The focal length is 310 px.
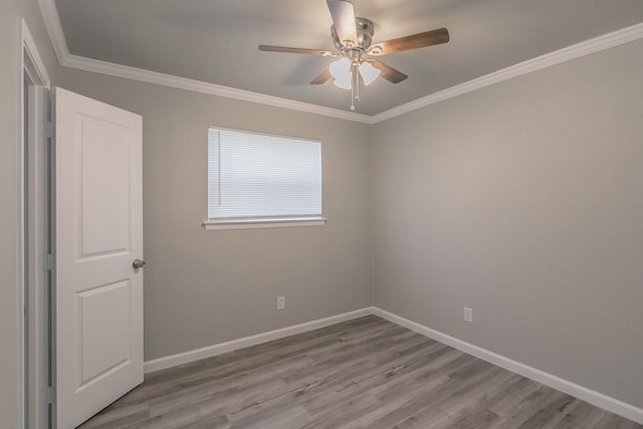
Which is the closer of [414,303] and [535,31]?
[535,31]

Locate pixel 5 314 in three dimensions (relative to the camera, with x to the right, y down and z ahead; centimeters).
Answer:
(-115, 36, 117)

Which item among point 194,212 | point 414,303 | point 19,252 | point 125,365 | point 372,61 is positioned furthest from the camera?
point 414,303

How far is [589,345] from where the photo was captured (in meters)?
2.18

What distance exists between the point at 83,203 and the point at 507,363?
3.40 meters

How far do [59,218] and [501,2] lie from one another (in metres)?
2.83

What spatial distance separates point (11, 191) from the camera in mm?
1252

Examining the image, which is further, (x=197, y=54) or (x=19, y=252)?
(x=197, y=54)

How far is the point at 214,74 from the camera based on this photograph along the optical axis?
2.64m

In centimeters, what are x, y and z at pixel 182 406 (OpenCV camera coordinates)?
(-96, 133, 219)

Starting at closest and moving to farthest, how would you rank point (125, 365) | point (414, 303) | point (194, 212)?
point (125, 365) → point (194, 212) → point (414, 303)

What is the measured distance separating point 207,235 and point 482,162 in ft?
8.47

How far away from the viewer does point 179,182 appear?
2.76m

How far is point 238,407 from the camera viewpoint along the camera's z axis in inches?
85.5

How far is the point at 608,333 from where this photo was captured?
2099 millimetres

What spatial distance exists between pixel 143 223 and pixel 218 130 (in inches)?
41.9

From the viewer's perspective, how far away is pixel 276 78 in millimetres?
2726

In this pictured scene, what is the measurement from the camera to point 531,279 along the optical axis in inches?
97.5

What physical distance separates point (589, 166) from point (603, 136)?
206 mm

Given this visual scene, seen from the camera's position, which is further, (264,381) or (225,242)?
(225,242)

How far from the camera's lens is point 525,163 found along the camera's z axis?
8.18 ft

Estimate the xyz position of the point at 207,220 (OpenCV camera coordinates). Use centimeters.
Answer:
(-105, 5, 290)

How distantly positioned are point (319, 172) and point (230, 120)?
111 cm
